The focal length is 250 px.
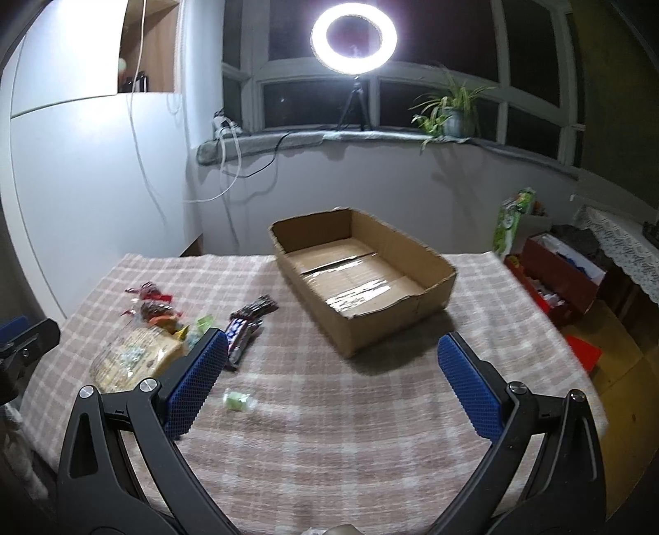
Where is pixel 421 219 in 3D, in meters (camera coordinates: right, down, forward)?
(0.299, -0.132, 0.801)

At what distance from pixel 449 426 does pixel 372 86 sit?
1515 mm

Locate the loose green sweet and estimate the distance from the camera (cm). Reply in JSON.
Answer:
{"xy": [237, 400], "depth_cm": 19.9}

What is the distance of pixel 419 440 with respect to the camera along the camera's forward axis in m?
0.162

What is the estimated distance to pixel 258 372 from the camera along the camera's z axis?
23.5cm

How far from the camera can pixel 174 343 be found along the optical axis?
0.719 ft

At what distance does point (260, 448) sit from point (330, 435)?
0.060 meters

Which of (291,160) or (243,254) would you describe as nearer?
(291,160)

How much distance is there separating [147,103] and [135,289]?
0.497 metres

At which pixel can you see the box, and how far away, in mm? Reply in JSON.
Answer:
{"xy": [363, 280], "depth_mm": 367}

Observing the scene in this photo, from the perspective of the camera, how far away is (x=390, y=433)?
0.566 feet

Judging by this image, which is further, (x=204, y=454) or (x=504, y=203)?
(x=504, y=203)

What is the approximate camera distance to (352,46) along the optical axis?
592 mm

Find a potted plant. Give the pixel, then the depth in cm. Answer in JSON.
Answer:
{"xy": [453, 110], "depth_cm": 59.1}

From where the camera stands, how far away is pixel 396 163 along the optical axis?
71.3cm

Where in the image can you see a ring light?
(354, 39)

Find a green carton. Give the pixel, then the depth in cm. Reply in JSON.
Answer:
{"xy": [513, 222], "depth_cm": 69.8}

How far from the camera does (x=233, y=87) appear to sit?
1082mm

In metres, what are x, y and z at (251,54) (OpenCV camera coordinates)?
(-0.458, -1.177, 1.045)

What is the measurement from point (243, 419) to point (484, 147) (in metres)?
0.907

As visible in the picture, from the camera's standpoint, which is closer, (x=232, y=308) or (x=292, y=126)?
(x=232, y=308)

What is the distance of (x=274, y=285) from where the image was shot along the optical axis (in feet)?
1.193
